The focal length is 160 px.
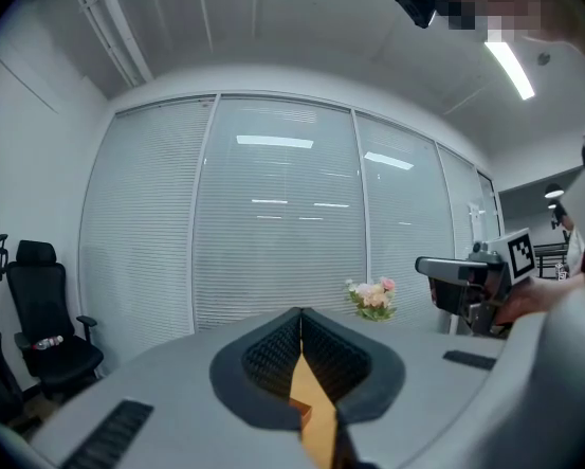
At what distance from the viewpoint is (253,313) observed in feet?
2.818

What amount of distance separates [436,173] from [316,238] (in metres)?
1.508

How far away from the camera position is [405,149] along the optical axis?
1189 mm

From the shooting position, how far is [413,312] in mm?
1027

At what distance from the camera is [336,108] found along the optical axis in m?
1.110

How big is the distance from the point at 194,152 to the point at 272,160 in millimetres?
532

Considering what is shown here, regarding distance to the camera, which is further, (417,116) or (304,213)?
(417,116)

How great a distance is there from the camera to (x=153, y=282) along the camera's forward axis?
780 millimetres

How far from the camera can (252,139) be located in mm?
964

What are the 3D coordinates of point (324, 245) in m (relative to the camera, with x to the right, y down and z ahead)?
(0.194, 0.065, 0.965)

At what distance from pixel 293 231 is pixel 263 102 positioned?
1.034 m

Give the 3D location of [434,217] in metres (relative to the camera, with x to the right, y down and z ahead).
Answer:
(1.287, -0.149, 1.161)

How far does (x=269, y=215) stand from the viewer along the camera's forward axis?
93.2cm

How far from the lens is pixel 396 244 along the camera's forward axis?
3.450ft

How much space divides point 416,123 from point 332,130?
1180 millimetres

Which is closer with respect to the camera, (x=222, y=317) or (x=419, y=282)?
(x=222, y=317)

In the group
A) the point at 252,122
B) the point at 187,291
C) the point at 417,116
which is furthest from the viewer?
the point at 417,116

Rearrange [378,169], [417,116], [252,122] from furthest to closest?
[417,116] → [378,169] → [252,122]

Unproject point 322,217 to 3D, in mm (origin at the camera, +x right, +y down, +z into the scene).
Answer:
(185, -106, 980)

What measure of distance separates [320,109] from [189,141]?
1.017m

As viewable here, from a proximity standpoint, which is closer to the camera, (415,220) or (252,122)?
(252,122)

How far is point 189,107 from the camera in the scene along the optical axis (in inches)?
36.22

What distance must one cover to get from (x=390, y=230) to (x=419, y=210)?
0.405 meters
